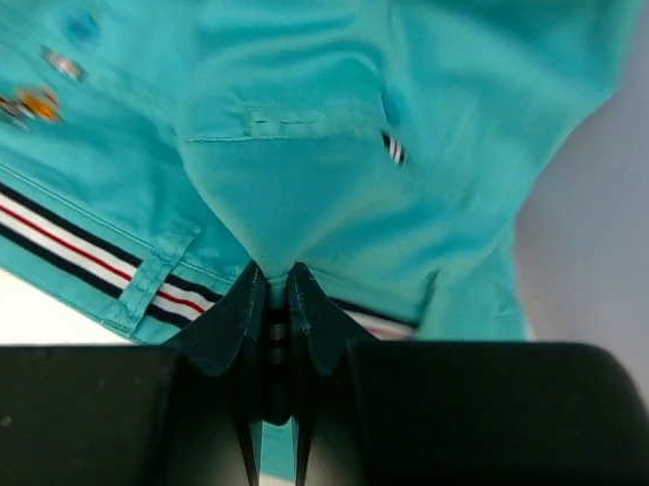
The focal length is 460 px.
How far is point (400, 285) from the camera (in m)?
0.221
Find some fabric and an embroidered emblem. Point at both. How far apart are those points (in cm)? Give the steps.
Fabric: pixel (150, 112), depth ≈ 22.4 cm
Embroidered emblem: pixel (32, 103), depth ≈ 22.0 cm
Gap across the image ≈ 5.7 cm
Depth gap = 22.4 − 22.0 = 0.4 cm
Total distance = √(gap across the image² + depth gap²) = √(5.7² + 0.4²) = 5.7 cm
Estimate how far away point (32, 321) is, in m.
0.224
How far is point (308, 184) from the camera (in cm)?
19.3
